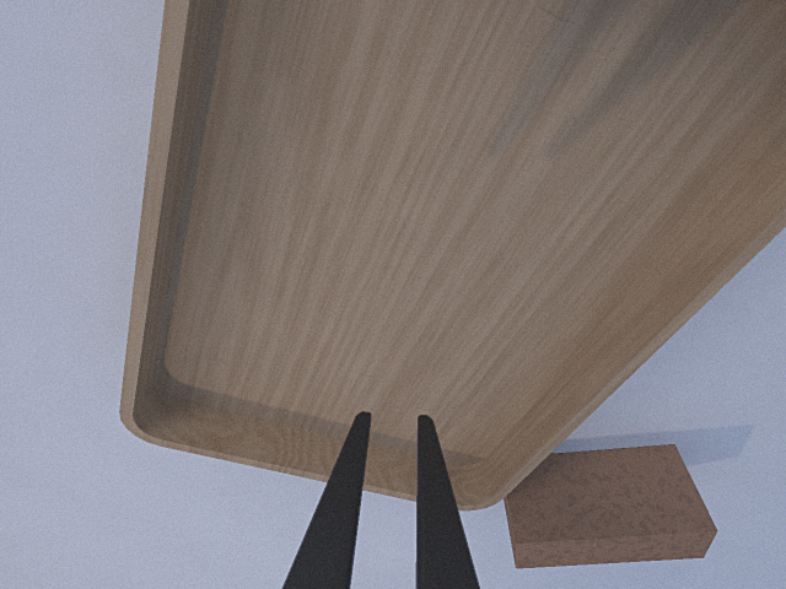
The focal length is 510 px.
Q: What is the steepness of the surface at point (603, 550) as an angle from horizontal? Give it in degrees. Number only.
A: 0
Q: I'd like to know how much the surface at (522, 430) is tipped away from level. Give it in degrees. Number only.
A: 89
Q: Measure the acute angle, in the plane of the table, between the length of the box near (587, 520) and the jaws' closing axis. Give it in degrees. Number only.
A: 9
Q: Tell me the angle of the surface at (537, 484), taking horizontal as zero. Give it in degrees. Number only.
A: 90
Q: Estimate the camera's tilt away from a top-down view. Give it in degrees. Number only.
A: 39
